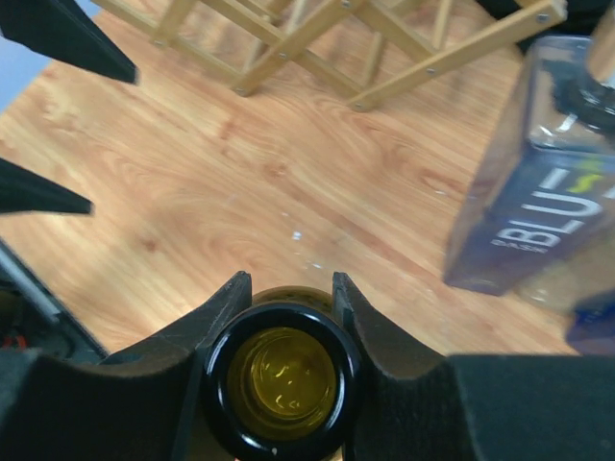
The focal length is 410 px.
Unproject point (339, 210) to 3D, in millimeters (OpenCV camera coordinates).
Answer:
(35, -22, 451)

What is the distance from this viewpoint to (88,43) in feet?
0.765

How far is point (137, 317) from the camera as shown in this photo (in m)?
0.455

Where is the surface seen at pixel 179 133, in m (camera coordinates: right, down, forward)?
(-0.163, -0.124, 0.525)

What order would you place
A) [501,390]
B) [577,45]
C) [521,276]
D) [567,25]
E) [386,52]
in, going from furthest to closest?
[386,52] > [567,25] > [521,276] > [577,45] > [501,390]

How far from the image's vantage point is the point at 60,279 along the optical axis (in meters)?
0.488

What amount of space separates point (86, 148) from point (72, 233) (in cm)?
12.0

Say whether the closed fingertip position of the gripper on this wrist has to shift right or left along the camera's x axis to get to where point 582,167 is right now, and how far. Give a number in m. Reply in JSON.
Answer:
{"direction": "right", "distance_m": 0.109}

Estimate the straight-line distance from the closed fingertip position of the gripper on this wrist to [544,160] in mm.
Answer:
107

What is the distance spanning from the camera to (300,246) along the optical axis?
0.447 metres

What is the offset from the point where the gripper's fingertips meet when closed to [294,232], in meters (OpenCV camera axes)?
(-0.009, -0.016, 0.303)

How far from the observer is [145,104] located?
0.547m

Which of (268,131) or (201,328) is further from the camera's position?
(268,131)

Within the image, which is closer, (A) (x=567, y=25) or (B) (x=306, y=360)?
(B) (x=306, y=360)

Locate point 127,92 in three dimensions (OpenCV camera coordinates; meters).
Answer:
(-0.246, -0.189, 0.562)

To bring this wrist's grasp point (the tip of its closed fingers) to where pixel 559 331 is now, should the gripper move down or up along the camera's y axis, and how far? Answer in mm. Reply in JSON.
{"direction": "down", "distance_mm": 74}

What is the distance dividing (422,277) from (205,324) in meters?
0.347

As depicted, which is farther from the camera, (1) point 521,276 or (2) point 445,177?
(2) point 445,177

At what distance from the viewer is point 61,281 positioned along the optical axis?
48.7cm

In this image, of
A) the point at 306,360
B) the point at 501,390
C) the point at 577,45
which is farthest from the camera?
the point at 577,45

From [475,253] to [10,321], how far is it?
0.477 metres

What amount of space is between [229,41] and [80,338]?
417mm

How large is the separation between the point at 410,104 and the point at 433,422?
0.475m

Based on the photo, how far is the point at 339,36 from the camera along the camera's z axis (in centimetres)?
52.6

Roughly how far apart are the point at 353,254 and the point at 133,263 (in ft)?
0.831

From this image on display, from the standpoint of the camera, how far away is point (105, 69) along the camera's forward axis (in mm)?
249

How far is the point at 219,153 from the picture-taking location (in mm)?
503
